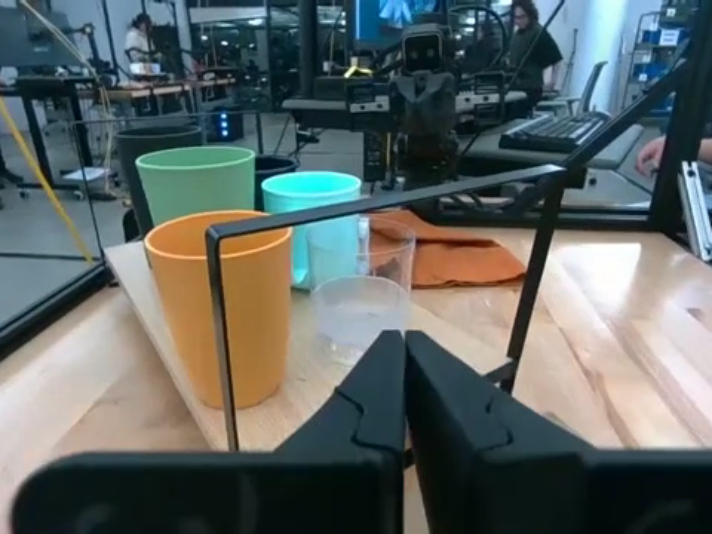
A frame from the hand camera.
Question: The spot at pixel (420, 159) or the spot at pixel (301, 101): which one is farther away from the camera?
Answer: spot at pixel (301, 101)

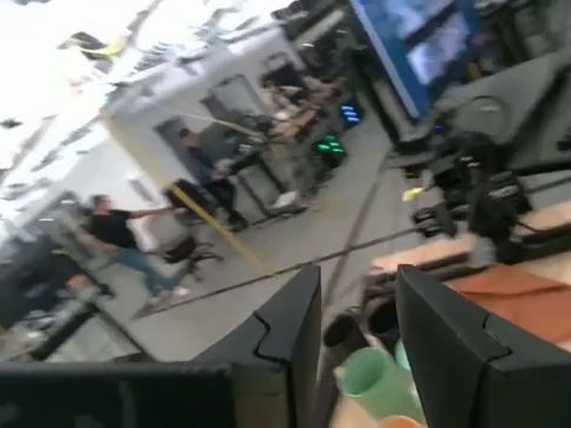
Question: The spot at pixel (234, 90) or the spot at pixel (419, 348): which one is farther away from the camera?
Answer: spot at pixel (234, 90)

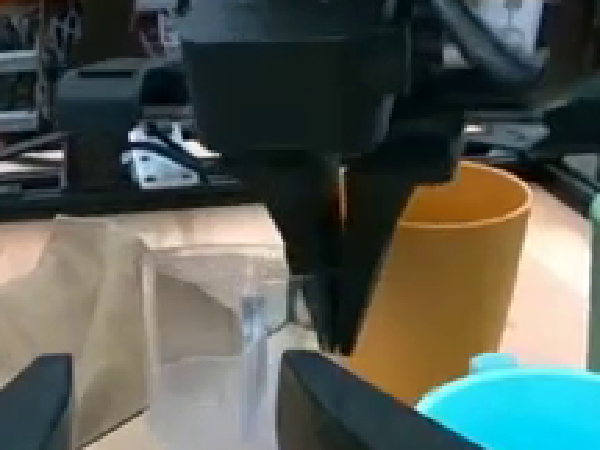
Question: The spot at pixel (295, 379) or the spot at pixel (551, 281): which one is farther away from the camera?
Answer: spot at pixel (551, 281)

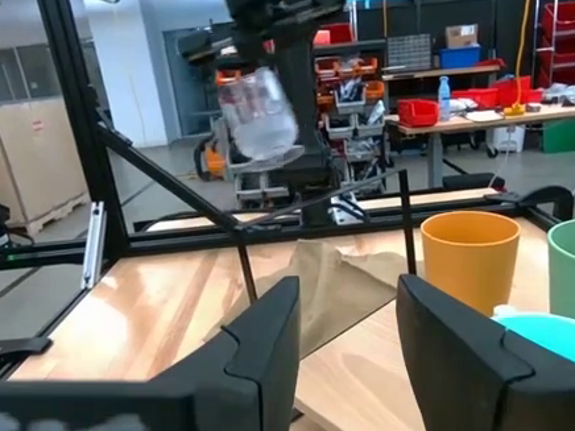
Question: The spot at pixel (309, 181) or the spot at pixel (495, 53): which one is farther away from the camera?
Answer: spot at pixel (495, 53)

